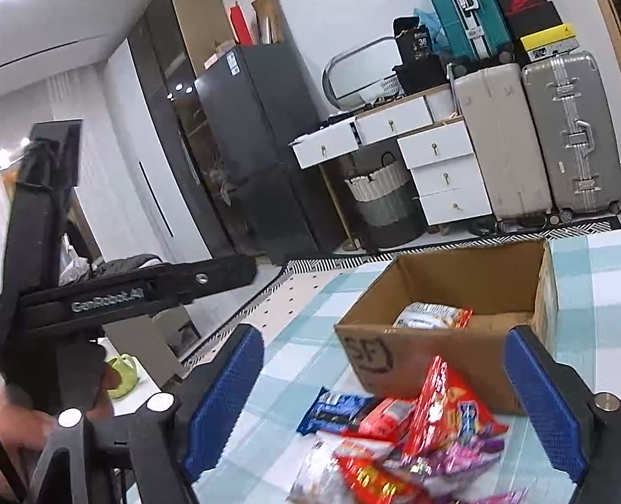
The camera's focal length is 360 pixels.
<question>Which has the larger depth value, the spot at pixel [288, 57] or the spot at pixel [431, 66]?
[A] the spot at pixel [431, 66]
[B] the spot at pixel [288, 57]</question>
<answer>B</answer>
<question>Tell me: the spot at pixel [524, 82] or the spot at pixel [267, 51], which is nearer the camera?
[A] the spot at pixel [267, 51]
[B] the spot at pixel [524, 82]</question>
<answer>B</answer>
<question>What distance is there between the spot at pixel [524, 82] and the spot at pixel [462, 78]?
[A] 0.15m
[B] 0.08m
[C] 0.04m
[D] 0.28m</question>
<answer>D</answer>
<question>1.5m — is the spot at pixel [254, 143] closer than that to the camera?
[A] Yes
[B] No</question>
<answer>B</answer>
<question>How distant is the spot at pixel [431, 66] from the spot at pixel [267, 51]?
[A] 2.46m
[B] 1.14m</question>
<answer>B</answer>
